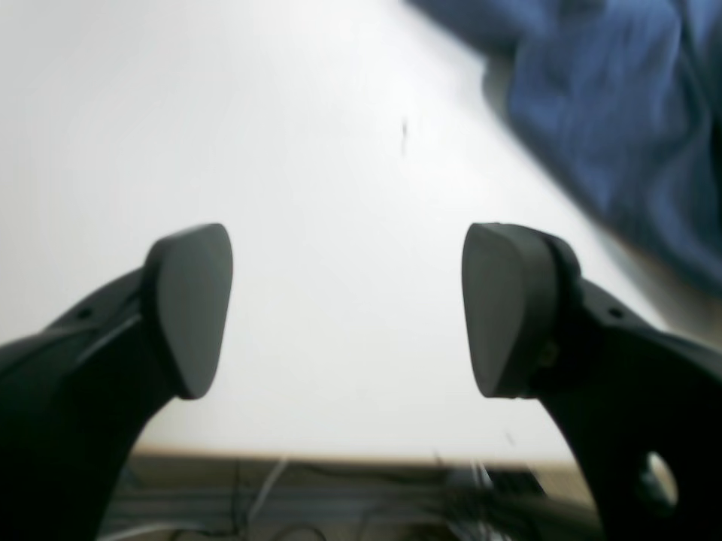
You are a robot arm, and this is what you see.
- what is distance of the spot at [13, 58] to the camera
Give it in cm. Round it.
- Roughly 33 cm from the viewpoint.
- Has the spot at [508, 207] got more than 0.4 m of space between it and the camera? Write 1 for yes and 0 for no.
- 0
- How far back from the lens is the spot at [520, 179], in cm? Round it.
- 25 cm, roughly.
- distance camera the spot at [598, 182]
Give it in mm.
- 236 mm.
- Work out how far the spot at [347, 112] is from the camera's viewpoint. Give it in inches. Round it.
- Somewhere near 11 in.
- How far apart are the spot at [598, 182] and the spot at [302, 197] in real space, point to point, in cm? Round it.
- Estimated: 17 cm.
